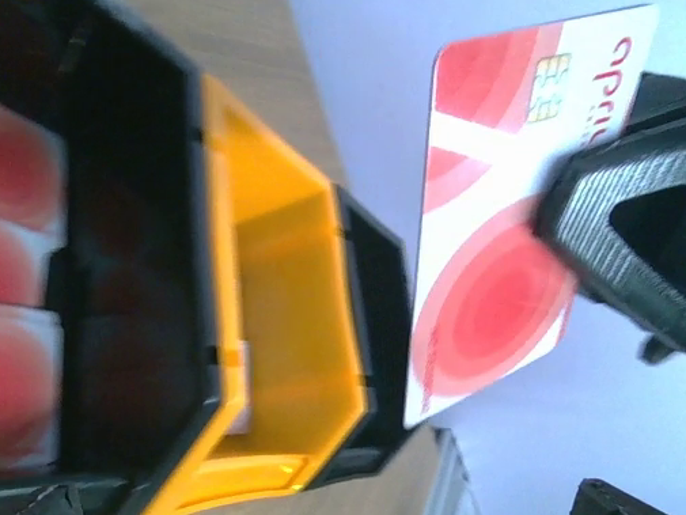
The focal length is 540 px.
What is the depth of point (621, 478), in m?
0.643
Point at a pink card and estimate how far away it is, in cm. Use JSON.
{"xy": [529, 95], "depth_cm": 9.4}
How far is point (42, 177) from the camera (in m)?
0.223
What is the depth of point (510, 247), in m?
0.113
